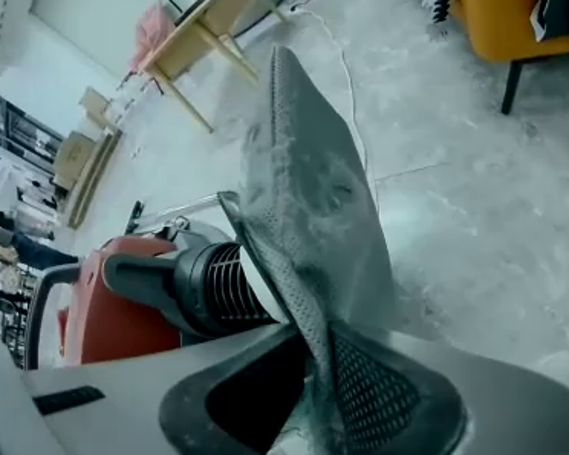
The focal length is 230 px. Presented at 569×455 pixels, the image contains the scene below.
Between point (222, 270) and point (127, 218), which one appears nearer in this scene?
point (222, 270)

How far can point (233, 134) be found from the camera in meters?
1.007

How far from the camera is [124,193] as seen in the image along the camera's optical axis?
184.9cm

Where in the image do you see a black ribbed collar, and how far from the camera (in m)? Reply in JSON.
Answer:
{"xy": [207, 278], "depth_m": 0.126}

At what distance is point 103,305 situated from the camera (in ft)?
0.409

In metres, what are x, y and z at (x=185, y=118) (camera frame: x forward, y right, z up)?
(1.533, -0.727, 0.771)

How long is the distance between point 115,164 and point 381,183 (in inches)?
137.65

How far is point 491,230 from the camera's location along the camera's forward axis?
33.2 cm

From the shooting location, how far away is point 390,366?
0.062 m

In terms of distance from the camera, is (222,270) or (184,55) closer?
(222,270)

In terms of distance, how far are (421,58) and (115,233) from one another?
212.1 centimetres

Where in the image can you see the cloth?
[311,202]

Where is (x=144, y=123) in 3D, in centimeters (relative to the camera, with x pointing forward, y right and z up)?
(255.7, -177.5, 126.5)

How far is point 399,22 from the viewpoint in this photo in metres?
0.652

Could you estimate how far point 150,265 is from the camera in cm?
13.3

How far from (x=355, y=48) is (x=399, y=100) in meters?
0.402

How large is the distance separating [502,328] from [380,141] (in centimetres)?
49.3

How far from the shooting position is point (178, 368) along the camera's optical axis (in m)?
0.068

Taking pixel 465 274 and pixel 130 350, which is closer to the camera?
pixel 130 350
